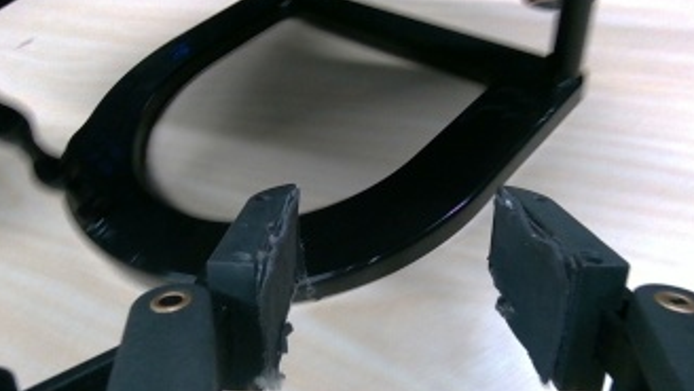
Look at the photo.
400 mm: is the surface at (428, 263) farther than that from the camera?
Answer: no
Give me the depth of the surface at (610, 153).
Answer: 217 mm
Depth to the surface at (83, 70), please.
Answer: 375 mm
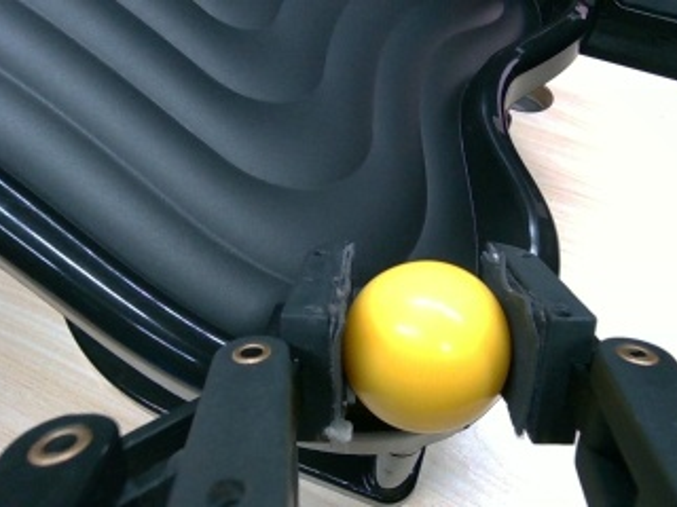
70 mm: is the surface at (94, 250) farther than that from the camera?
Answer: yes
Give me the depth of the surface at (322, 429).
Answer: 79 mm
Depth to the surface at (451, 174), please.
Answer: 152 mm
